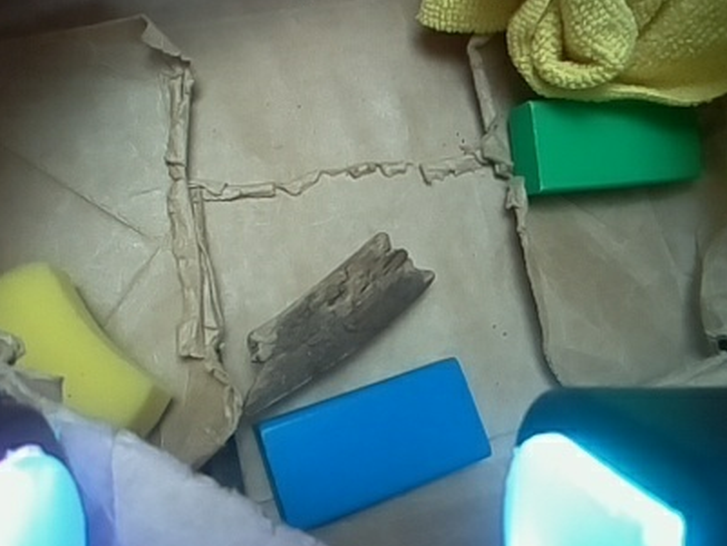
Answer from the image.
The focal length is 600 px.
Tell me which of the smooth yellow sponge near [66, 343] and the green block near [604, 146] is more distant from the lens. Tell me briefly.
The green block is deeper.
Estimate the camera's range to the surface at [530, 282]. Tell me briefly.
Roughly 20.5 cm.
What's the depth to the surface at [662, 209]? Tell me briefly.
Approximately 22.0 cm.
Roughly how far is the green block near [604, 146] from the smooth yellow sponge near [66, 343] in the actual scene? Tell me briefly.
Around 17.0 cm, point to point.
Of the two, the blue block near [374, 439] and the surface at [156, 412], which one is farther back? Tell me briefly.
Farther: the blue block near [374, 439]
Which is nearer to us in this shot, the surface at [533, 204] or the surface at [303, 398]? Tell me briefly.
The closer one is the surface at [303, 398].
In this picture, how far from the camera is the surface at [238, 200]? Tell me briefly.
Around 18.7 cm.
